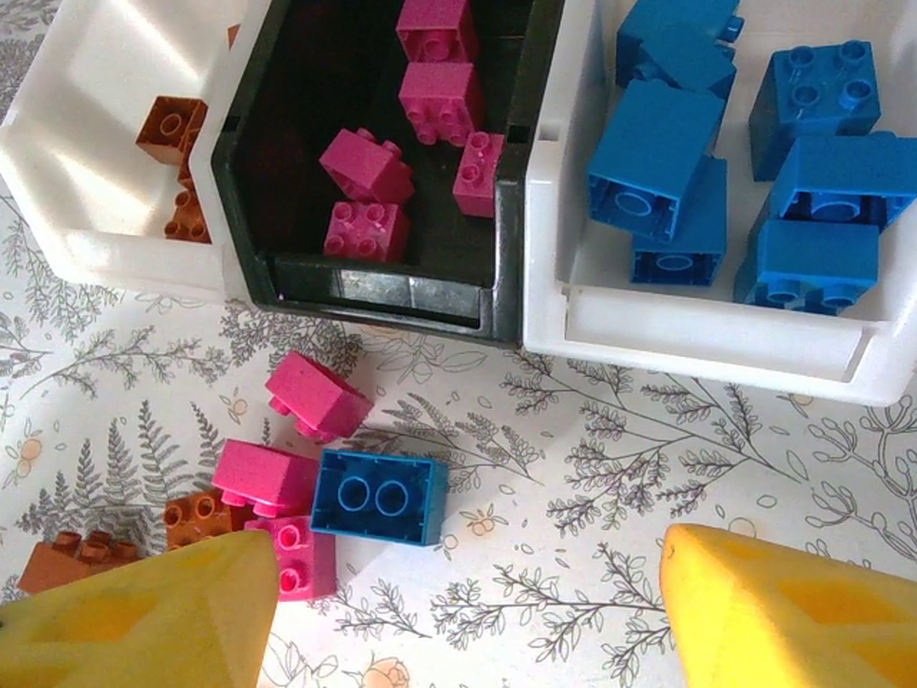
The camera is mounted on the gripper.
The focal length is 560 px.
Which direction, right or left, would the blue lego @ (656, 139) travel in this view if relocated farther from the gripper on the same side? right
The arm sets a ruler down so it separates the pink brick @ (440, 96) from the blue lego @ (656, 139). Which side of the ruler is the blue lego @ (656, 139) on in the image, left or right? right
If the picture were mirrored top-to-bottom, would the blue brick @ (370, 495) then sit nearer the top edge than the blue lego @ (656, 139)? yes
